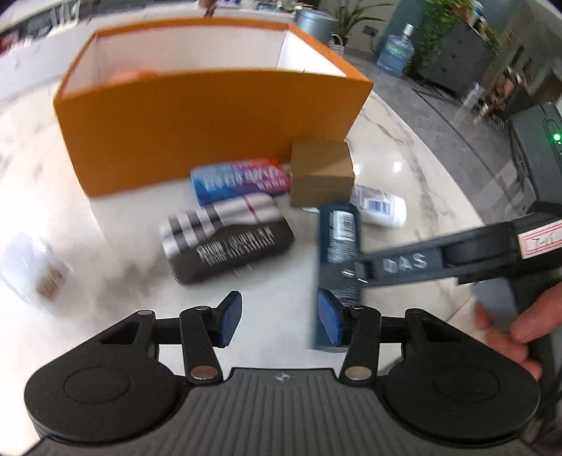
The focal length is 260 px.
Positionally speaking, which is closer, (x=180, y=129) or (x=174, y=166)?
(x=180, y=129)

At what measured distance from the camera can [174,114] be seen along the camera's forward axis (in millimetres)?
164

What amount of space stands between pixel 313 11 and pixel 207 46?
4.845ft

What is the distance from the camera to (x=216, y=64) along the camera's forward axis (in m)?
0.32

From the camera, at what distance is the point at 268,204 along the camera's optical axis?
22.9cm

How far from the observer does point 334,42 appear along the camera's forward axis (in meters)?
1.48

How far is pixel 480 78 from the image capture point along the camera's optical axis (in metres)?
2.23

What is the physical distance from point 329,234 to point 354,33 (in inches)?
95.14

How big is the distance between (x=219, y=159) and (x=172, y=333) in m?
0.17

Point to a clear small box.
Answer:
[46, 276]

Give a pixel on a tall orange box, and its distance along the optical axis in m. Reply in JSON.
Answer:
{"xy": [211, 133], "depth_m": 0.196}

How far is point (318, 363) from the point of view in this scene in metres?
0.19

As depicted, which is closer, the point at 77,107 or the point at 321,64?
the point at 77,107

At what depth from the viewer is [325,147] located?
24.9 cm

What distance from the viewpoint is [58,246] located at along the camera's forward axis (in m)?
0.17

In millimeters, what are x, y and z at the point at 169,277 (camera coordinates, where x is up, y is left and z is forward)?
(-34, 89, 192)

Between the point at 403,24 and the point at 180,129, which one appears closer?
the point at 180,129

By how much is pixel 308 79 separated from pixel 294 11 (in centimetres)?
173.1

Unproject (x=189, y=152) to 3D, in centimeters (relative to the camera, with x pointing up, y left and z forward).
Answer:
(6.9, 7.8, 20.3)
